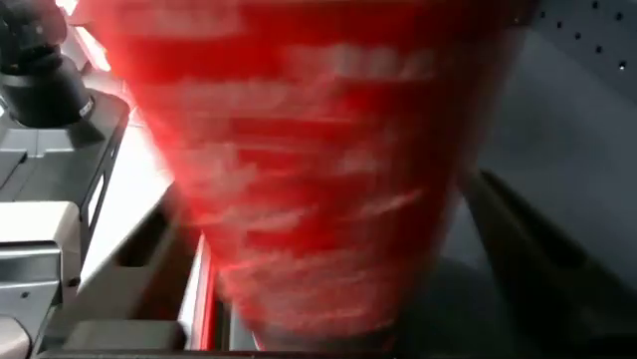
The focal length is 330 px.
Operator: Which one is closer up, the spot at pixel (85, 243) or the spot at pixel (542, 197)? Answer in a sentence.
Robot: Measured from the camera, the closer of the spot at pixel (85, 243) and the spot at pixel (542, 197) is the spot at pixel (542, 197).
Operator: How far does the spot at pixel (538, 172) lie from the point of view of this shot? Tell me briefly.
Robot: The spot at pixel (538, 172) sits 21.7 centimetres from the camera.
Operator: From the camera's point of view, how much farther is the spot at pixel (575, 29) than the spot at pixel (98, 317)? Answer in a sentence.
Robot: The spot at pixel (575, 29) is more remote from the camera than the spot at pixel (98, 317) by 21.6 centimetres.
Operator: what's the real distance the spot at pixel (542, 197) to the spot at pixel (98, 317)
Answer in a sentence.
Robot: The segment joining the spot at pixel (542, 197) and the spot at pixel (98, 317) has a length of 23.3 centimetres.
